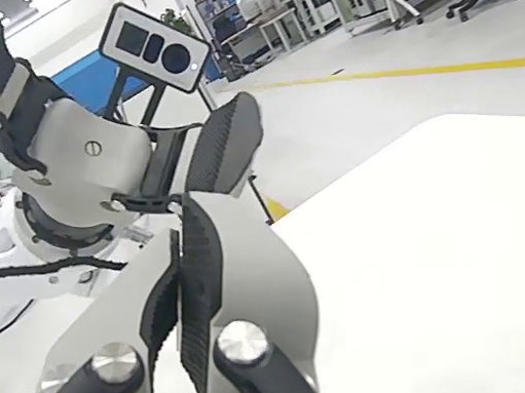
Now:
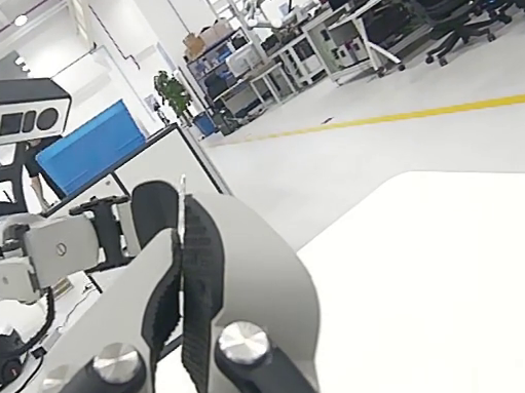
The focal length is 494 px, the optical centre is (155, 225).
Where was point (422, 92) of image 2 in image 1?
[439, 48]
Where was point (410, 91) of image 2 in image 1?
[426, 46]
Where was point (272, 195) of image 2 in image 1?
[276, 146]
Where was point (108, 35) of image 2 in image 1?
out of view
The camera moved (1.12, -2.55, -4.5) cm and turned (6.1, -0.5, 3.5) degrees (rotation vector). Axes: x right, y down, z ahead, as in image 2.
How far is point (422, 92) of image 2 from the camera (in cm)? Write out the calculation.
Match in image 1: (439, 48)
Lens distortion: small
Without the rotation = (439, 48) rotated by (-6.1, 0.5, -3.5) degrees = (426, 88)
Disparity in x = 426 - 422 = 4 px, too small to triangulate
Depth ≈ 355.8 cm
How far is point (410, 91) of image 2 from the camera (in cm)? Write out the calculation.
Match in image 1: (426, 46)
Lens distortion: small
Without the rotation = (426, 46) rotated by (-6.1, 0.5, -3.5) degrees = (413, 87)
Disparity in y = 87 - 91 = -4 px, too small to triangulate
Depth ≈ 380.5 cm
